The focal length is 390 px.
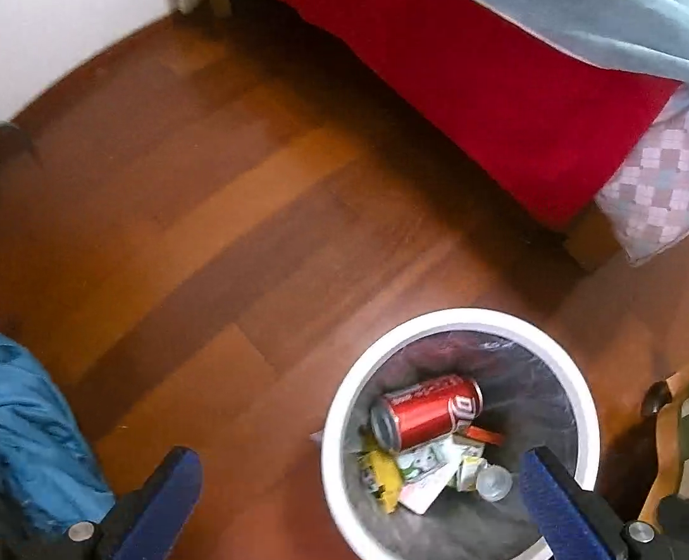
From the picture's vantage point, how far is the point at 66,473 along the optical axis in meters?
0.368

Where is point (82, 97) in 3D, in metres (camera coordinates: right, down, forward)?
(-0.831, -0.618, 0.937)

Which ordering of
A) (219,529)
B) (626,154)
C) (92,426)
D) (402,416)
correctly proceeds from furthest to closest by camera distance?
(92,426) → (219,529) → (626,154) → (402,416)

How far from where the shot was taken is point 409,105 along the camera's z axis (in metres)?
0.856

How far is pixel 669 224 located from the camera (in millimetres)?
390

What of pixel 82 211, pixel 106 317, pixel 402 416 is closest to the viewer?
pixel 402 416

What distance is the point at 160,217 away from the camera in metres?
0.710

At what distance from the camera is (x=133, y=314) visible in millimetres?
620

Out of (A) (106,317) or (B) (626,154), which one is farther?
(A) (106,317)

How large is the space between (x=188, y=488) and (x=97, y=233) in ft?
2.581

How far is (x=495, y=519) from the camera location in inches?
13.18

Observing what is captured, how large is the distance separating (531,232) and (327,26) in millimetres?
613

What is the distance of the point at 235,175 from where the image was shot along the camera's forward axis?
75.4 cm

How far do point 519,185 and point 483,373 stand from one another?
366mm

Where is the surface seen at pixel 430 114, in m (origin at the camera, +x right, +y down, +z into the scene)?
(0.157, -0.317, 0.675)

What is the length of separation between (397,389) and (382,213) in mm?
398

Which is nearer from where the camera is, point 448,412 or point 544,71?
point 448,412

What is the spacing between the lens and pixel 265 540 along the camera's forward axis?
46.3 cm

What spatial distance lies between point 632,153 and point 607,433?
1.541 feet

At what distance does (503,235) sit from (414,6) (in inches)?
17.85

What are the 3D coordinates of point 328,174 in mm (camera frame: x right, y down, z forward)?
(-32, -211, 753)

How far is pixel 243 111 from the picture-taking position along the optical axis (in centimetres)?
84.6

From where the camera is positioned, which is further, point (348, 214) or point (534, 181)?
point (348, 214)
